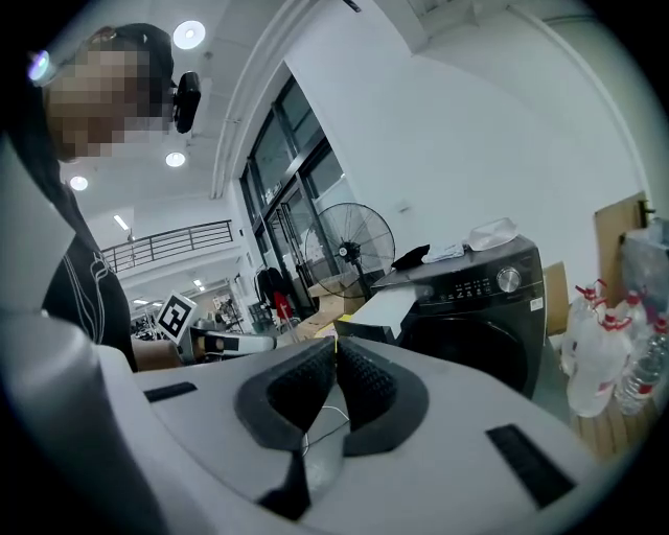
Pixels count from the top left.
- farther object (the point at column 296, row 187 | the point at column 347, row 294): point at column 296, row 187
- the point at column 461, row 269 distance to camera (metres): 0.40
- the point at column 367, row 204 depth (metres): 1.44
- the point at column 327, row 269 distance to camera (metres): 2.58
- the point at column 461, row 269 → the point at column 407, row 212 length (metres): 0.95
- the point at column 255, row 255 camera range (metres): 4.19
